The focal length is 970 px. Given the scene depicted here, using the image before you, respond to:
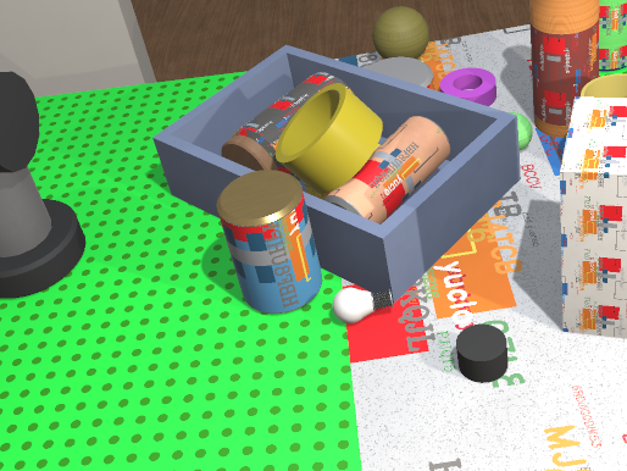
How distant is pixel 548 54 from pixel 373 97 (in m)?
0.182

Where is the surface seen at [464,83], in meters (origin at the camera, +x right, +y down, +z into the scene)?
(0.168, -0.169, 1.071)

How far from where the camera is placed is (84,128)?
1.156m

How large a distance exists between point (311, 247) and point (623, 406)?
284 millimetres

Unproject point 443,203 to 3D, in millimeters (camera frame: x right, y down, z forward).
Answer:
(114, -28, 848)

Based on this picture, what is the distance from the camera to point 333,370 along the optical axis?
0.799 meters

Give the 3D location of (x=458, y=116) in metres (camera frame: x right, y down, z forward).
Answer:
(0.139, -0.115, 0.930)

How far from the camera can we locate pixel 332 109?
0.911 metres

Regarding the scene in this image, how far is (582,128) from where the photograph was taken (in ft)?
2.337

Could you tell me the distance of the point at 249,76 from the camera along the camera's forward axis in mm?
1032

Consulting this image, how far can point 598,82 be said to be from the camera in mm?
877

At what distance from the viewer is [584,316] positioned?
767 millimetres

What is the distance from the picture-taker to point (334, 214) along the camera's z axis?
831 millimetres

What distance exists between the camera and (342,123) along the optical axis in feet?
2.759
